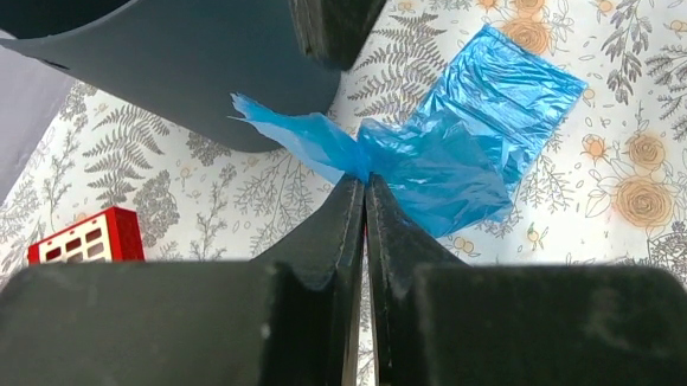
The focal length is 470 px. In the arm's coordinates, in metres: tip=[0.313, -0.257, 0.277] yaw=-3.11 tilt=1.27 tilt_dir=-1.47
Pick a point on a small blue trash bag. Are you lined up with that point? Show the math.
Small blue trash bag: at (493, 91)
Going straight down, the gripper lands at: (439, 263)
Offset right in the picture ≈ 0.057 m
Offset up in the picture ≈ 0.146 m
Picture right, in the arm's axes = (cos(yaw), sin(yaw)) = (cos(-3.11), sin(-3.11)) = (-1.000, -0.032)
Picture up, in the arm's axes = (-sin(yaw), cos(yaw)) = (0.032, -1.000)
Move = offset right × picture right + offset up × picture up = 0.057 × (-1.000, -0.032) + 0.146 × (0.032, -1.000) = (-0.052, -0.148) m
Goal = tip + move = (0.313, -0.257) + (-0.052, -0.148) = (0.261, -0.405) m
Distance to move = √((-0.052)² + (-0.148)²) = 0.157 m
Lined up (within 0.02 m)? 0.157 ≥ 0.02, so no
